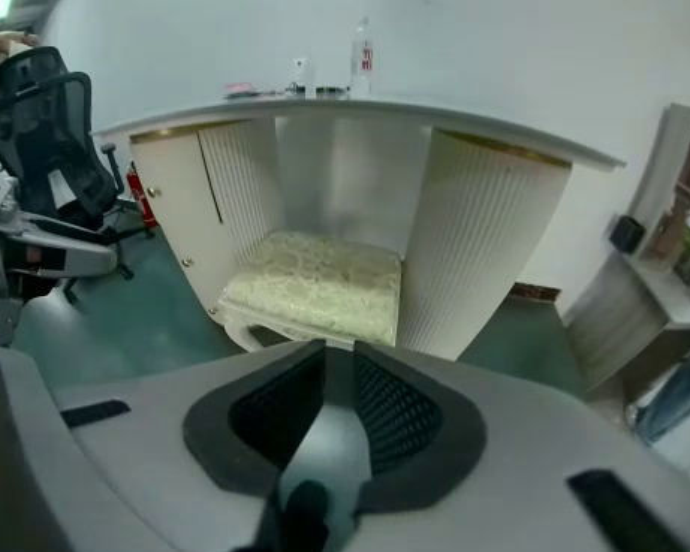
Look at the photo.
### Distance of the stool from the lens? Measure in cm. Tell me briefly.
43.6 cm or so.

